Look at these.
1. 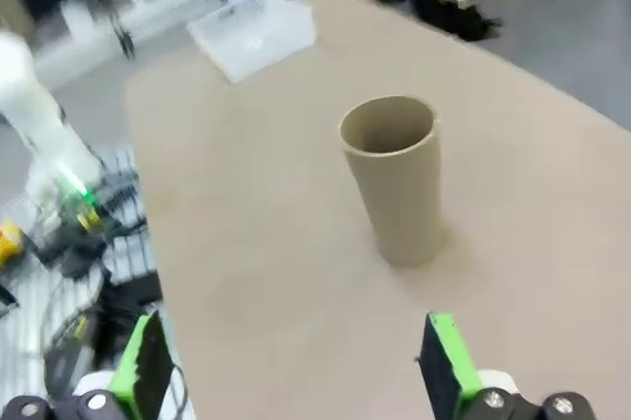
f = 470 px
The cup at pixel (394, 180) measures 73 millimetres across.
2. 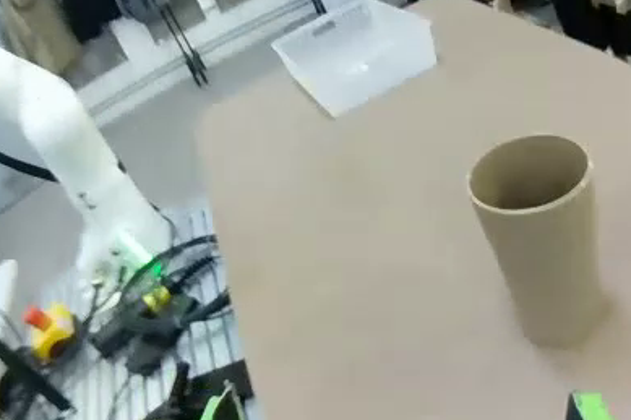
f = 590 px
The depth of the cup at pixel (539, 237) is 368 millimetres.
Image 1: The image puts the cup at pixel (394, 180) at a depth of 373 millimetres.
